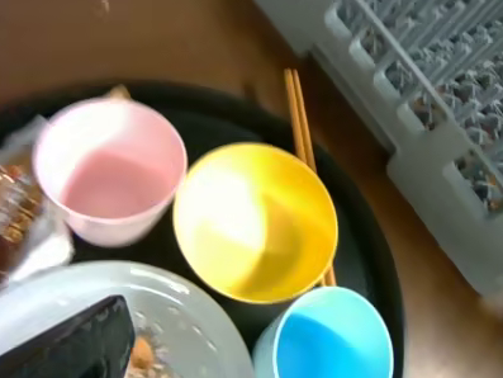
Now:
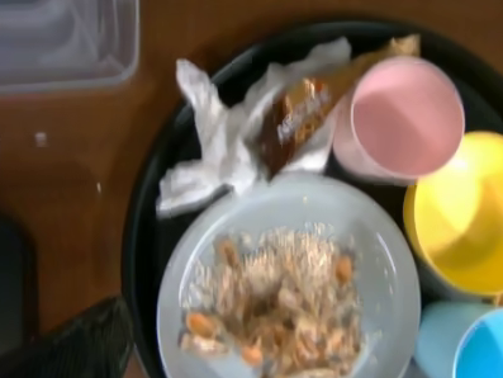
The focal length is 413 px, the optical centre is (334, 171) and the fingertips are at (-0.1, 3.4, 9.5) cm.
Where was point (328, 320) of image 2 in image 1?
out of view
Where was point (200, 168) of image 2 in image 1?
out of view
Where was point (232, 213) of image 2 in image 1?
out of view
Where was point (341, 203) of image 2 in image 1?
[109, 284]
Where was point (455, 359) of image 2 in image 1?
[274, 362]
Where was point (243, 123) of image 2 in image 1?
out of view
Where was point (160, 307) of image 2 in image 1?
out of view
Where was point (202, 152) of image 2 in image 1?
out of view
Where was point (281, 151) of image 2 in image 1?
out of view
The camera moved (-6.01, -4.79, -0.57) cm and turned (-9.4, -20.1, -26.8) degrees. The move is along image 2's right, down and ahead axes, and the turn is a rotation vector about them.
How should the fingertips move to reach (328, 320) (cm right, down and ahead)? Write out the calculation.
Same point in image 1: out of view, so can't triangulate
Depth by eye: about 29.7 cm
Right of the camera = (x - centre x) * depth / focal length = (328 - 334) * 29.7 / 413 = -0.4 cm
Down from the camera = (y - centre y) * depth / focal length = (320 - 171) * 29.7 / 413 = 10.7 cm
Offset = (right, down, depth) - fingertips = (-0.4, 10.7, 29.7) - (-0.1, 3.4, 9.5) = (-0.3, 7.3, 20.2) cm
Would the fingertips close on that exact spot? no
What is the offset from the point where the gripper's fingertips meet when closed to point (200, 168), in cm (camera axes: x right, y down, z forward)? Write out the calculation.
Same point in image 1: out of view, so can't triangulate
Depth by eye: about 26.7 cm
Right of the camera = (x - centre x) * depth / focal length = (200 - 334) * 26.7 / 413 = -8.7 cm
Down from the camera = (y - centre y) * depth / focal length = (168 - 171) * 26.7 / 413 = -0.2 cm
Offset = (right, down, depth) - fingertips = (-8.7, -0.2, 26.7) - (-0.1, 3.4, 9.5) = (-8.6, -3.6, 17.2) cm
Would the fingertips close on that exact spot? no
